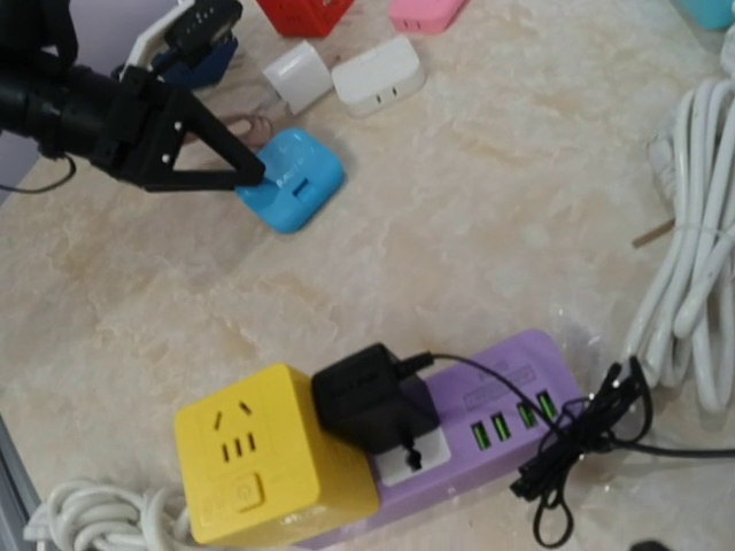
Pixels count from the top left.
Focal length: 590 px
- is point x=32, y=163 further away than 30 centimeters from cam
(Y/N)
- Y.
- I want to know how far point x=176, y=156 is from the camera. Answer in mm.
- About 352 millimeters.
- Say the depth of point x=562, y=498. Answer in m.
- About 0.22 meters.
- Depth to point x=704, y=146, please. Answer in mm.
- About 258 millimeters.
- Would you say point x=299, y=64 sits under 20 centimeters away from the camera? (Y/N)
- N.
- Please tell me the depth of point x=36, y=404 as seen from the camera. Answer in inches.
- About 17 inches.
